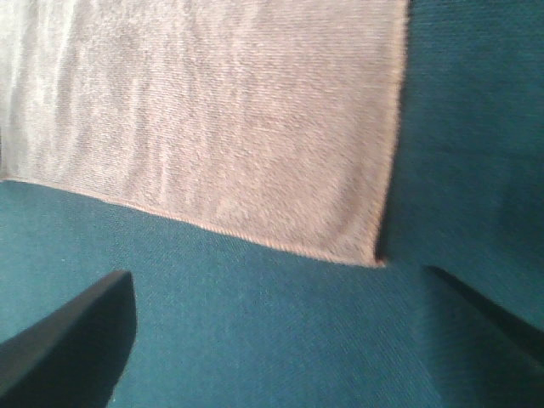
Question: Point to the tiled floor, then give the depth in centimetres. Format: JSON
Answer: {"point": null, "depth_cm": null}

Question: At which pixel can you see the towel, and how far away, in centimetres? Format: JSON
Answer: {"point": [212, 110], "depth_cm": 21}

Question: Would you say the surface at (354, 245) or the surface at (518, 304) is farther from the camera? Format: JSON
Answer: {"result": "surface at (354, 245)"}

